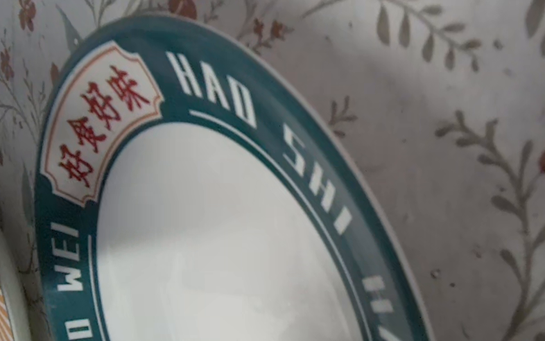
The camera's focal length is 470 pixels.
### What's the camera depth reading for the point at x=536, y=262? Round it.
Approx. 3 inches

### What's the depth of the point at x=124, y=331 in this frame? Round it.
Approx. 8 inches

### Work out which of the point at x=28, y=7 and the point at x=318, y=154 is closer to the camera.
The point at x=318, y=154

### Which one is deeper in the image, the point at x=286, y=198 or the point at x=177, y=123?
The point at x=177, y=123

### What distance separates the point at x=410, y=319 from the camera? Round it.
Approx. 3 inches

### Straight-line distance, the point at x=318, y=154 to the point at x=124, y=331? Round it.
Approx. 5 inches

